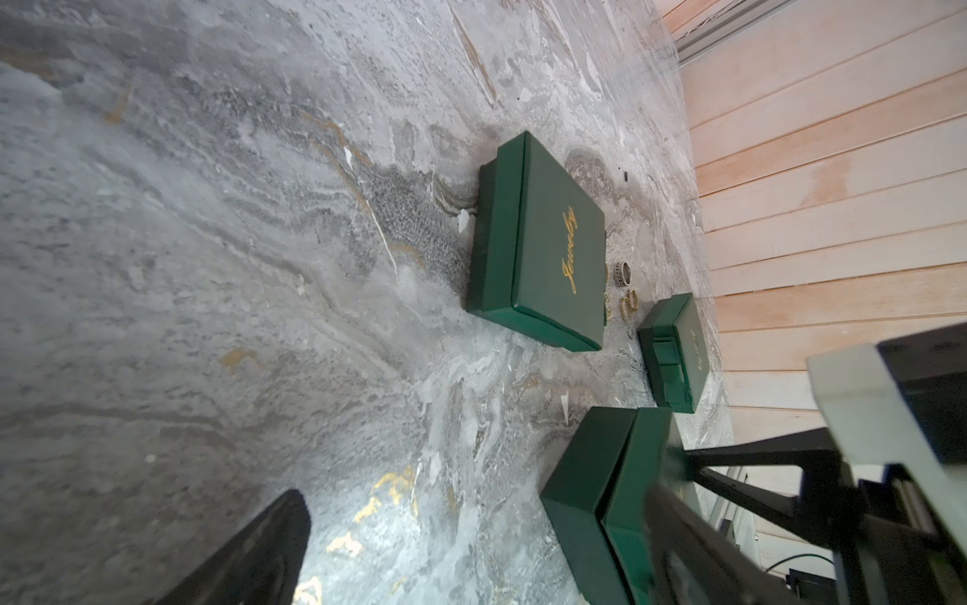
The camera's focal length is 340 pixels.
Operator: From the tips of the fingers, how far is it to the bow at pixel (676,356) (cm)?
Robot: 27.1
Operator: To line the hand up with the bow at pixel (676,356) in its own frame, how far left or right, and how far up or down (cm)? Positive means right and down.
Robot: (17.8, 8.2)
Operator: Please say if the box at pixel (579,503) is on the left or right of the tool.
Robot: right
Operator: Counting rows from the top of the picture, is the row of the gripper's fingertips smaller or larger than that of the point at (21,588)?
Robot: smaller
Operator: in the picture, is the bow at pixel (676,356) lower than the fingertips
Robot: no
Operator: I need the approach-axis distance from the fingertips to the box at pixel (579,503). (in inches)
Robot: 2.1
